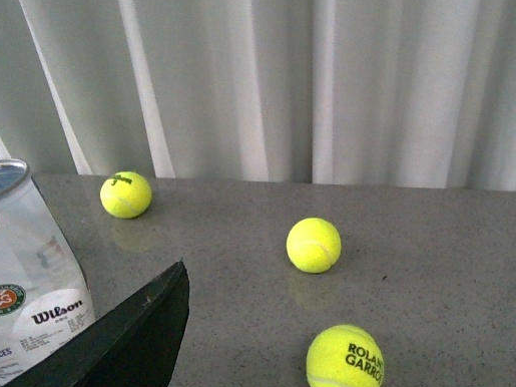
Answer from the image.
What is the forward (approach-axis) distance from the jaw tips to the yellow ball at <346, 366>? 0.125 meters
